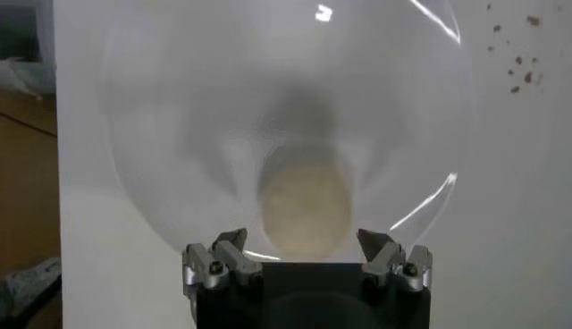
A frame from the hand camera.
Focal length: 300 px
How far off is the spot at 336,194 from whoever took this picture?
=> Maybe 27.8 cm.
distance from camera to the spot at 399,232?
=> 29.1 cm from the camera.
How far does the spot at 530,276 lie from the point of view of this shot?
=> Maybe 31.5 cm.
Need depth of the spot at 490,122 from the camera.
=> 29.7 cm from the camera.
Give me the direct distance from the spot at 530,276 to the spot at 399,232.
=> Straight line: 16.2 cm.
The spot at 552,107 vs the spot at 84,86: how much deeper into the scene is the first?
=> It's 5.4 cm farther away.
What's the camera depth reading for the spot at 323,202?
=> 27.5 cm from the camera.
